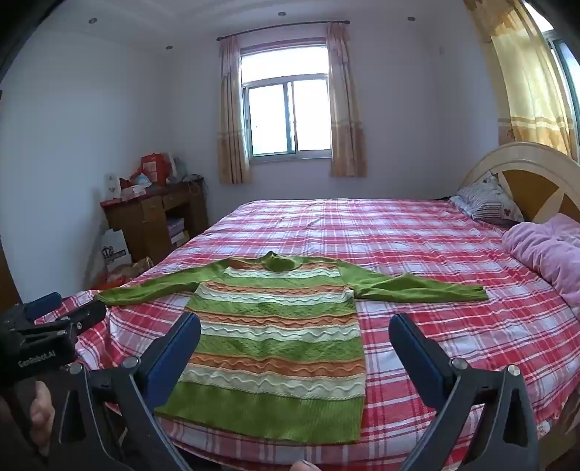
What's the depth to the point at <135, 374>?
56 mm
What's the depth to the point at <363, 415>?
239 mm
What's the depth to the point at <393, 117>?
2039 mm
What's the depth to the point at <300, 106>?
2287 mm
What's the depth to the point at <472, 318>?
357 mm
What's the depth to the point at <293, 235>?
952 mm
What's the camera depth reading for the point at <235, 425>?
249 mm
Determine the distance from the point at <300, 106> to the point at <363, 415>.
2687 mm
